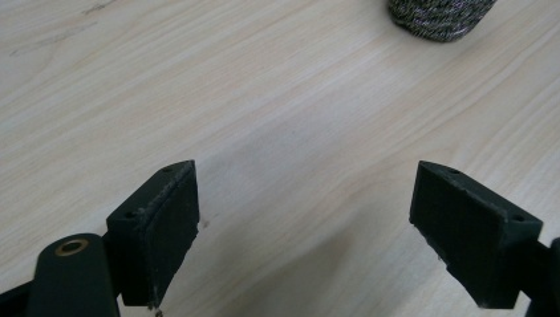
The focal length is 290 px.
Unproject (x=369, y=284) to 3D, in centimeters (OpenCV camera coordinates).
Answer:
(3.8, 5.3, 12.1)

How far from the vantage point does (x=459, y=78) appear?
160 millimetres

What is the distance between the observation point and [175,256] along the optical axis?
7.8cm

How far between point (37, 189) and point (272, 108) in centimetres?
12.0

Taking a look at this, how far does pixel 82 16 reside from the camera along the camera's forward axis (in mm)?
177

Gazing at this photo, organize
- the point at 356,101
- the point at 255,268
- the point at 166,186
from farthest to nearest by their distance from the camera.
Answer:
1. the point at 356,101
2. the point at 255,268
3. the point at 166,186

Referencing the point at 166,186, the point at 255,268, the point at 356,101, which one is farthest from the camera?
the point at 356,101

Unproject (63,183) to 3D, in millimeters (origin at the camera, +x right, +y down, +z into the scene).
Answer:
(-104, 12, 137)

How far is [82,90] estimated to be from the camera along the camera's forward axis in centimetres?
15.6

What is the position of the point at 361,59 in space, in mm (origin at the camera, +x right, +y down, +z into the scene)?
(47, -57, 165)

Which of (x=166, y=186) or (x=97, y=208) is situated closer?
(x=166, y=186)

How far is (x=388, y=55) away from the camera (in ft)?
0.546

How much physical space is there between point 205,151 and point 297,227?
0.058 meters

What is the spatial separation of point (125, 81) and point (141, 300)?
0.130 meters

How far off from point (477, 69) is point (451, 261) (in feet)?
0.434

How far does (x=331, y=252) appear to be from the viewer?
125 mm

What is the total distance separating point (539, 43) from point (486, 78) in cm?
4.7

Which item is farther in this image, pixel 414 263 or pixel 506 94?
pixel 506 94

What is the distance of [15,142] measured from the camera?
145mm

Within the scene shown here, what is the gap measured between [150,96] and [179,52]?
0.032m

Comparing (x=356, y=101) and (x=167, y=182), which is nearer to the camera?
(x=167, y=182)

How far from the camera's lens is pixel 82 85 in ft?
0.517

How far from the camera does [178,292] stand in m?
0.120
